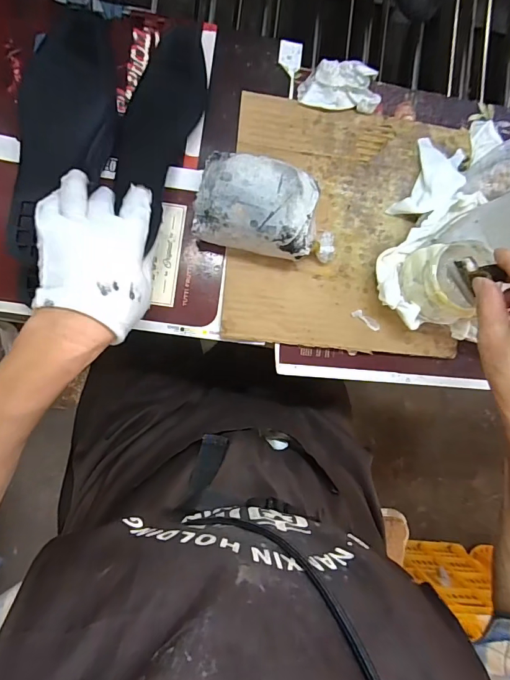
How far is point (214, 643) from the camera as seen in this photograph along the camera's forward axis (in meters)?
0.165

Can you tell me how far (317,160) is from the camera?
431 mm

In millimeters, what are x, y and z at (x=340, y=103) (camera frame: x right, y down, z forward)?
(90, -247, 427)

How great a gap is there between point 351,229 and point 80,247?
0.269 metres

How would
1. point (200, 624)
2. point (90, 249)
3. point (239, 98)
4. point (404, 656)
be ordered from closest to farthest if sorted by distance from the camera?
point (200, 624) < point (404, 656) < point (90, 249) < point (239, 98)

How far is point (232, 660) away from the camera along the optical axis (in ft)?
0.527

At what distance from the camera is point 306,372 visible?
1.407 feet

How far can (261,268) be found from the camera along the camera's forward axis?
419mm

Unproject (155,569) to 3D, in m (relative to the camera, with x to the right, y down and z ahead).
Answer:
(-0.052, 0.119, 0.213)

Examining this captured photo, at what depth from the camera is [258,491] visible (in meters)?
0.372

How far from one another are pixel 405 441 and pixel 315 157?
1.100m

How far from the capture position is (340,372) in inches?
17.37

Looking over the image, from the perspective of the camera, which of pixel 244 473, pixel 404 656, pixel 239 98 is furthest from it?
pixel 239 98

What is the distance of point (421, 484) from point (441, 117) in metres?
1.134

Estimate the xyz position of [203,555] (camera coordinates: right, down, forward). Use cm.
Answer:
(-2.8, 11.7, 22.2)

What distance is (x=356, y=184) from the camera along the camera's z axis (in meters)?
0.437

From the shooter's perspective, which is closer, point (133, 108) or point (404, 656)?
point (404, 656)

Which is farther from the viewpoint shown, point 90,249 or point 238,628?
point 90,249

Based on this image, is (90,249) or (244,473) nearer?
(90,249)

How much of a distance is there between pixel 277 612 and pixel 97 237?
0.906 ft

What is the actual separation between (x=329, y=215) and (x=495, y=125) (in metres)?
0.234

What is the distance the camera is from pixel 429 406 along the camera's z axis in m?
1.243

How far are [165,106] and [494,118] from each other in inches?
14.97
